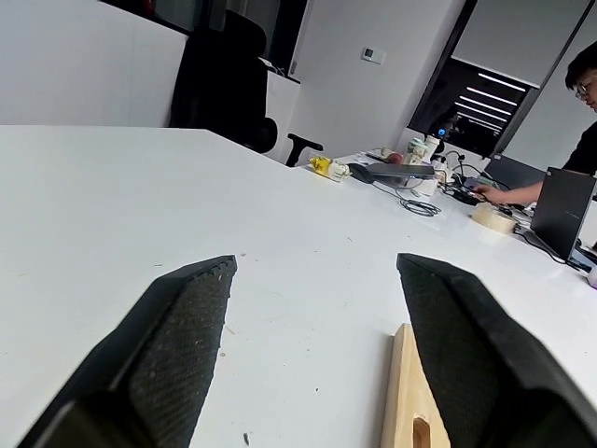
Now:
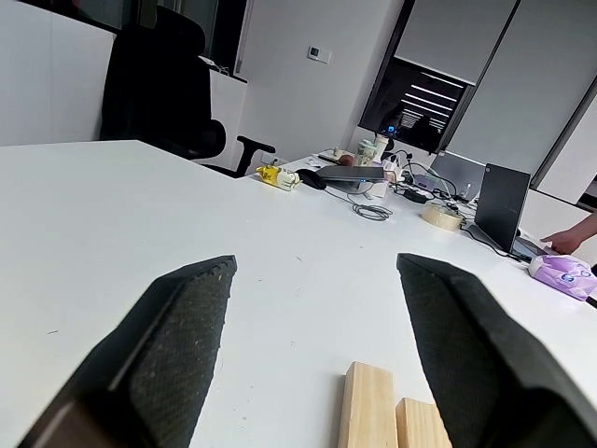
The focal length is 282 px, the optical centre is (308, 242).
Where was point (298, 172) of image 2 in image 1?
[348, 165]
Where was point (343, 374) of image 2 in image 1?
[392, 335]
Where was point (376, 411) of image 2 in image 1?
hidden
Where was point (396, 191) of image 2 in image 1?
[445, 192]
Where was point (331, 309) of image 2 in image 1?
[380, 283]
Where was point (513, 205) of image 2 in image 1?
[575, 211]
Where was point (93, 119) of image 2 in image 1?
[163, 112]
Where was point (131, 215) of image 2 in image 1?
[208, 188]
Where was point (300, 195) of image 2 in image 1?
[348, 187]
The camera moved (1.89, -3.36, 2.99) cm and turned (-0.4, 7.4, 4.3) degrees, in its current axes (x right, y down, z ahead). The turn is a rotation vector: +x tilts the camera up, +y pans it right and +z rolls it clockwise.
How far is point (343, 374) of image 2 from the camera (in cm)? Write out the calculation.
In image 1: (392, 335)
Lens distortion: small
Without the rotation = (392, 335) rotated by (0.4, -7.4, -4.3) degrees = (360, 325)
Disparity in y = 325 − 374 = -49 px
Pixels from centre = 325 − 242 = 83 px
Depth = (focal length × move down − pixels from centre × move ahead) ÷ disparity = (282 × (-3.36) − 83 × 2.99) ÷ (-49) = (-947.52 − 248.17) ÷ (-49) = -1195.69 ÷ (-49) = 24.4 cm
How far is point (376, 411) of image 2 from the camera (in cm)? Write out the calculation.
In image 1: hidden, so can't triangulate
Depth by eye ≈ 19.7 cm
